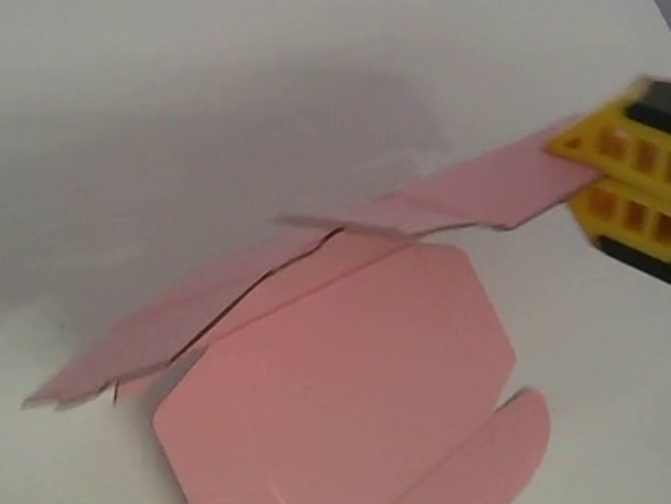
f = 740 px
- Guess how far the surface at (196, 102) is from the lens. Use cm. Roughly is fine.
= 37
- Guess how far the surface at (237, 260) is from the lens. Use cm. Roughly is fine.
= 34
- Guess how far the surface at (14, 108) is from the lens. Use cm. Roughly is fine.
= 32
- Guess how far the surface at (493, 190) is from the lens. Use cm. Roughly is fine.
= 24
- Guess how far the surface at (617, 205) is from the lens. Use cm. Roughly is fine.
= 24
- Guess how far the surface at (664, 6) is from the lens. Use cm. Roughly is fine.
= 77
